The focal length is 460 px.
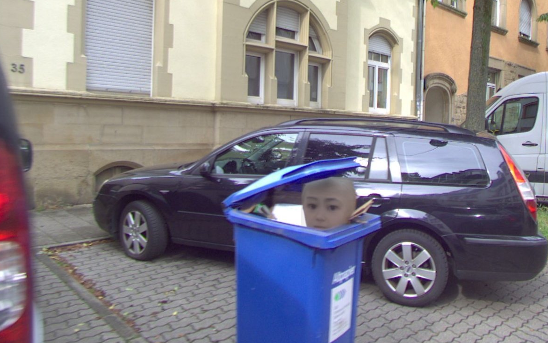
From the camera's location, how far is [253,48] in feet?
30.7

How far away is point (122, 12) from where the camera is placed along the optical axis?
25.8ft

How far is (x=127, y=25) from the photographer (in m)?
7.94

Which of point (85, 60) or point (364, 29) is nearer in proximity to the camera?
point (85, 60)

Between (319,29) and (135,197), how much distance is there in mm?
6751

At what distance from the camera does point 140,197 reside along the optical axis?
5.22 m

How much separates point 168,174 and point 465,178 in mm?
2859

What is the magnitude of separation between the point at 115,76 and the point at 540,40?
1944 cm

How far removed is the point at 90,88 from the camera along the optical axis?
25.1ft

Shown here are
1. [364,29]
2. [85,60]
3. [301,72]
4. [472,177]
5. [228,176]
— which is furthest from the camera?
[364,29]

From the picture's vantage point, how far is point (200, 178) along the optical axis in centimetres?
459

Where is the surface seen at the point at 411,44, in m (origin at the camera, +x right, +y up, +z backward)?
(4.03, 3.58, -13.15)

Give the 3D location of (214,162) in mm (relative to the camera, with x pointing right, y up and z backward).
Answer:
(-582, 91, -4594)

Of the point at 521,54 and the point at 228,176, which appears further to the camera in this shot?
the point at 521,54

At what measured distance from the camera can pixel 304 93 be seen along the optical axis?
10276 mm

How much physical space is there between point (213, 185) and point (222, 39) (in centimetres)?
496

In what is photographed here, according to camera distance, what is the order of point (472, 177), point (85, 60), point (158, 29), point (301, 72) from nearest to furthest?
1. point (472, 177)
2. point (85, 60)
3. point (158, 29)
4. point (301, 72)

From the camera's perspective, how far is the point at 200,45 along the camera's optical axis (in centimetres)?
869

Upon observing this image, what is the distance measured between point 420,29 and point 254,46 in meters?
6.31

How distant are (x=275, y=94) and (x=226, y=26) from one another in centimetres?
300

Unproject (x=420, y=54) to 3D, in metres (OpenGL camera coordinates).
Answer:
(4.30, 3.32, -13.29)

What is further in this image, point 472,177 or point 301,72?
point 301,72

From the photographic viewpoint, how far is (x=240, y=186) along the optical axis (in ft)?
14.7
